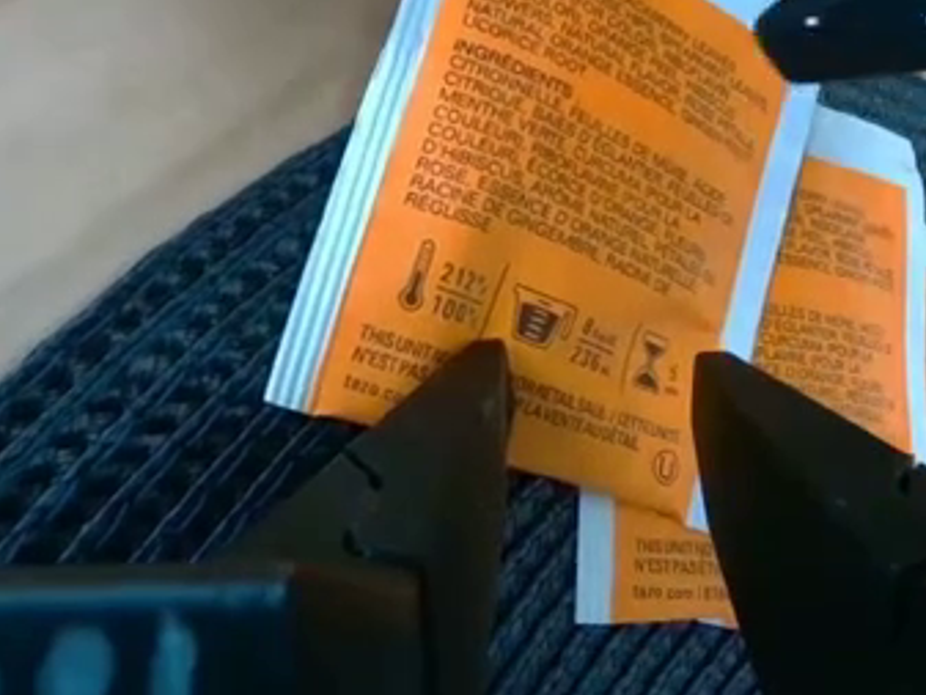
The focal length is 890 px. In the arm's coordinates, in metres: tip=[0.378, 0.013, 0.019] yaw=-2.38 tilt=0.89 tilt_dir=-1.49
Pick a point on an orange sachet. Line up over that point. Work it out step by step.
Orange sachet: pixel (559, 182)
Going straight down, the gripper lands at: (588, 389)
Error right in the image ≈ -0.007 m
Error up in the image ≈ 0.025 m
Image right, in the arm's axes = (cos(yaw), sin(yaw)) = (cos(-2.38), sin(-2.38)) = (-0.724, -0.690)
Image up, in the arm's axes = (-sin(yaw), cos(yaw)) = (0.690, -0.724)
Move = error right * image right + error up * image up = -0.007 * (-0.724, -0.690) + 0.025 * (0.690, -0.724) = (0.022, -0.013) m
Target = tip + move = (0.378, 0.013) + (0.022, -0.013) = (0.400, 0.000) m
Distance to move = sqrt(0.022^2 + (-0.013)^2) = 0.026 m
Lined up already (within 0.02 m)? 0.026 >= 0.02, so no
